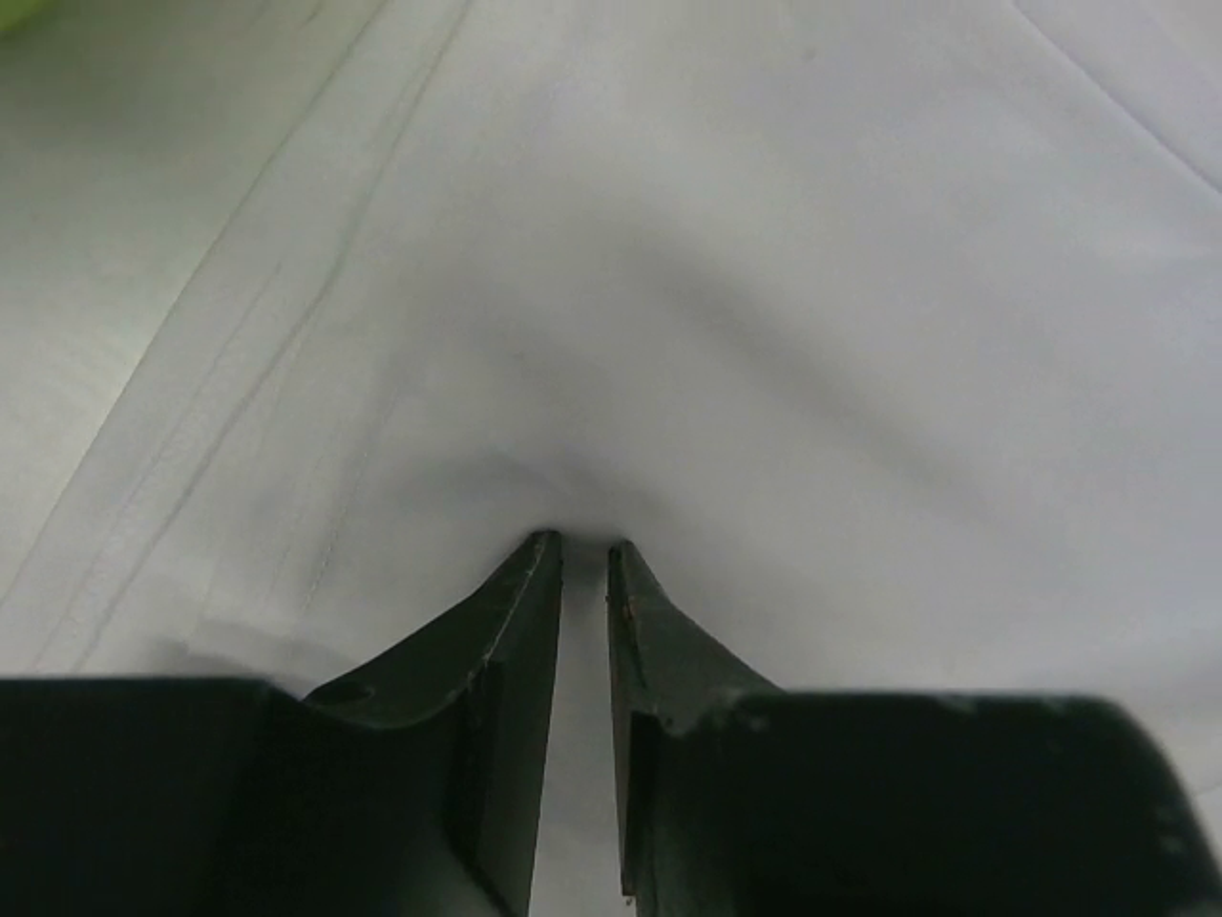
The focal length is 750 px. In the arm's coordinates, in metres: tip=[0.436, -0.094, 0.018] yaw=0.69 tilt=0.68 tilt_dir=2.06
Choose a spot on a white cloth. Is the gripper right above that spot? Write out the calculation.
White cloth: at (816, 297)
Going straight down, the gripper lands at: (579, 547)
Offset right in the picture ≈ 0.046 m
Offset up in the picture ≈ 0.051 m
Picture right, in the arm's axes = (cos(yaw), sin(yaw)) = (cos(0.69), sin(0.69)) = (0.771, 0.637)
Picture up, in the arm's axes = (-sin(yaw), cos(yaw)) = (-0.637, 0.771)
Move = offset right × picture right + offset up × picture up = 0.046 × (0.771, 0.637) + 0.051 × (-0.637, 0.771) = (0.003, 0.069) m
Goal = tip + move = (0.436, -0.094) + (0.003, 0.069) = (0.439, -0.025) m
Length of the move = √(0.003² + 0.069²) = 0.069 m
Lined up (within 0.02 m)? 0.069 ≥ 0.02, so no
